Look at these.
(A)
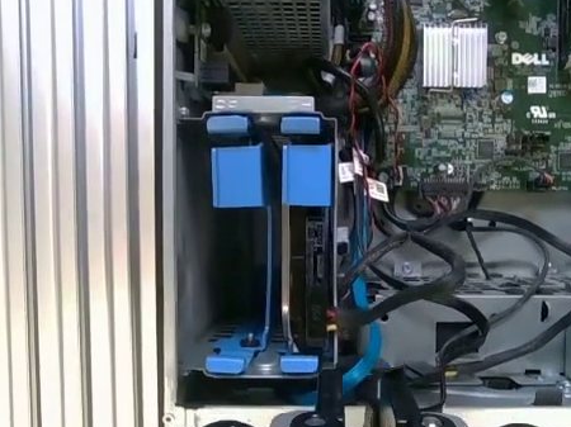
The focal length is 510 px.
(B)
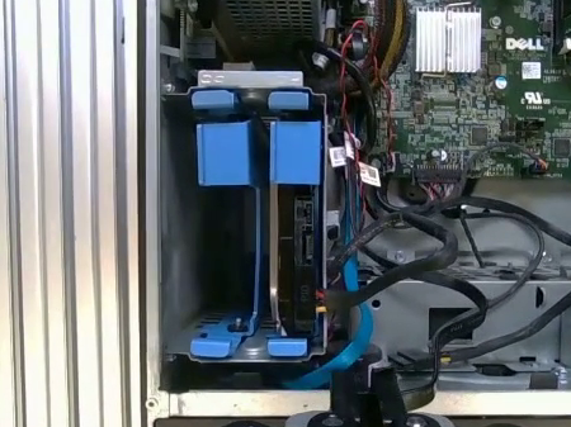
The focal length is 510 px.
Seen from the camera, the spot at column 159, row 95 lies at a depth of 21.1 cm.
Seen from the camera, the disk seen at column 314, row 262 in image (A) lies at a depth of 22.4 cm.
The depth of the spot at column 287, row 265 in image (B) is 21.9 cm.
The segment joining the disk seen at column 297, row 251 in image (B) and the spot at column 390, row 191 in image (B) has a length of 15.3 cm.
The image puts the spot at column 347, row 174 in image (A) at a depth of 29.9 cm.
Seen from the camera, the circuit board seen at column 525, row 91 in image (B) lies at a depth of 34.1 cm.
